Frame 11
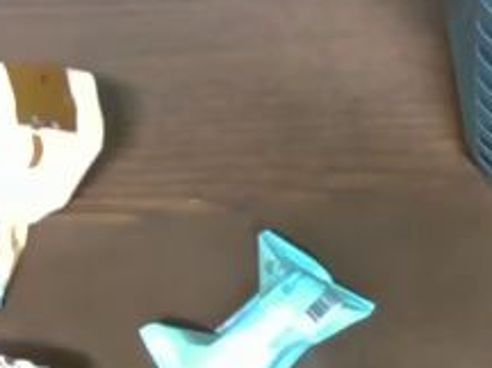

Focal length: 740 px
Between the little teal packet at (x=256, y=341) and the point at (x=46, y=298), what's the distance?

Roughly 15.5 cm.

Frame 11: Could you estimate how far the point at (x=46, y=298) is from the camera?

Roughly 51.9 cm.

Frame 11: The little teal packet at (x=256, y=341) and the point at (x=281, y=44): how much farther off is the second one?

Roughly 15.4 cm.

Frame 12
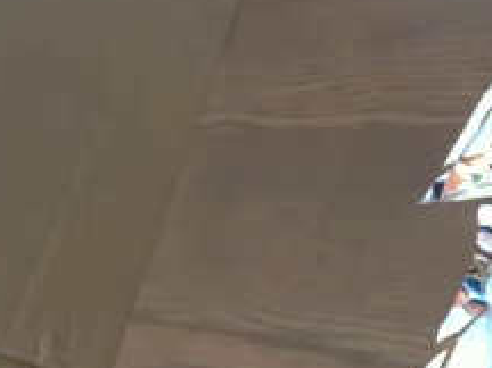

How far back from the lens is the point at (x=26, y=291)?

Roughly 61.4 cm.

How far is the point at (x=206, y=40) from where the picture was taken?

Roughly 75.0 cm.

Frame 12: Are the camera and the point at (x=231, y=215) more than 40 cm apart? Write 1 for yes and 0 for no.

1

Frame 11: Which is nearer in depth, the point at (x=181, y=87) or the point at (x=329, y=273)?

The point at (x=329, y=273).

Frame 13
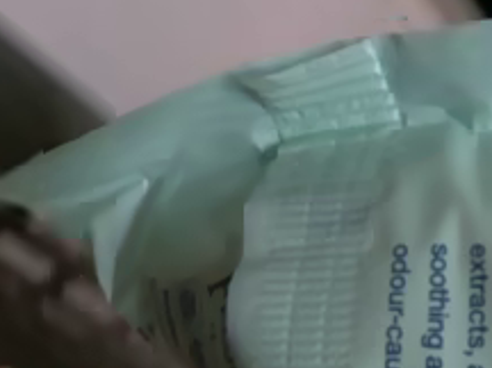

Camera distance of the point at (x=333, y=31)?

Roughly 40.8 cm.

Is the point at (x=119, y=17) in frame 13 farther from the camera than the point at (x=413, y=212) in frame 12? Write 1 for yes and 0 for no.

0

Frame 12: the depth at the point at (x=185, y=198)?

Roughly 70.7 cm.

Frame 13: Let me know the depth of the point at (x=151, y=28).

Roughly 41.4 cm.

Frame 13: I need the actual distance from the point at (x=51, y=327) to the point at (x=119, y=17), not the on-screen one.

Roughly 16.5 cm.

